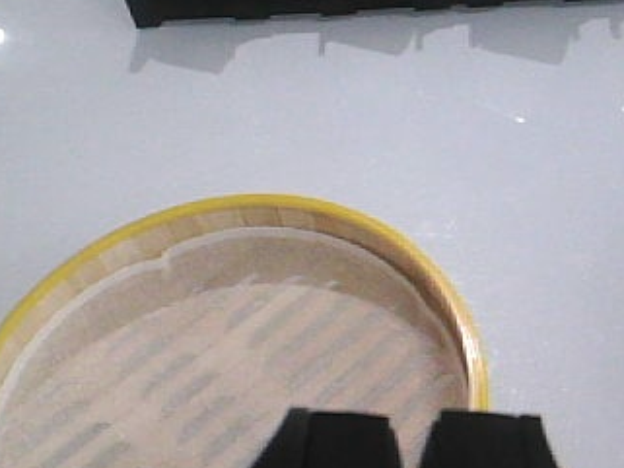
- pixel (51, 92) observed depth: 24.7 inches.
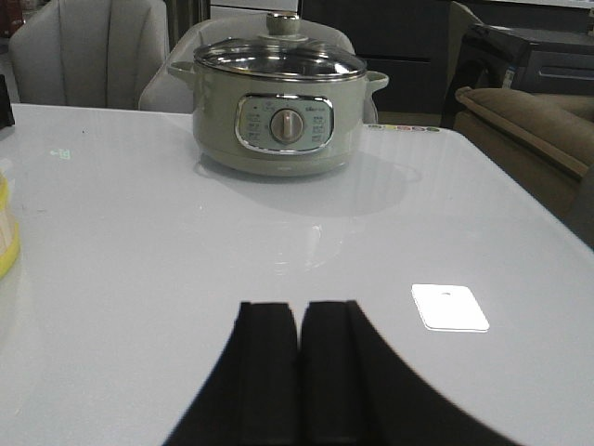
- pixel (321, 138) observed depth: 22.5 inches.
